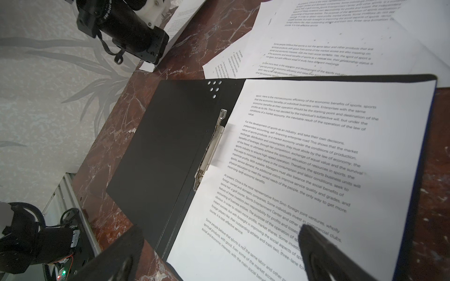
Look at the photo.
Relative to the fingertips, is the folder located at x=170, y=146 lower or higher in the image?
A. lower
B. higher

B

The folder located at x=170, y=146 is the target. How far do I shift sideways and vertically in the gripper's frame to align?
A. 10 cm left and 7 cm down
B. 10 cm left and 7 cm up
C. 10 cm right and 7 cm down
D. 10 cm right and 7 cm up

A

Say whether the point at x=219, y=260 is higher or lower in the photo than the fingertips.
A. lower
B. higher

A

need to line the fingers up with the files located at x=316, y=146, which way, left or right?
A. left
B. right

B

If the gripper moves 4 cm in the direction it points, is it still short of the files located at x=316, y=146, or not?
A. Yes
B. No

A

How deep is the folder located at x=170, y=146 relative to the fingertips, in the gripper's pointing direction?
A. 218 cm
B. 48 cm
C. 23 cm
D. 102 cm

C

